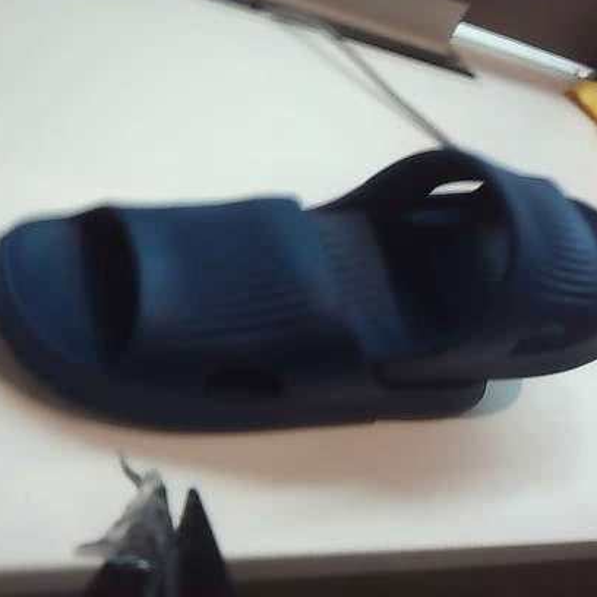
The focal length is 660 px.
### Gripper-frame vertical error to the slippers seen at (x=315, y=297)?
Down by 8.0 centimeters

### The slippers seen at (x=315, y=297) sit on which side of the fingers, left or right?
Right

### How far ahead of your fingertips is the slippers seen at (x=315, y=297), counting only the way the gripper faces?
17.8 centimeters

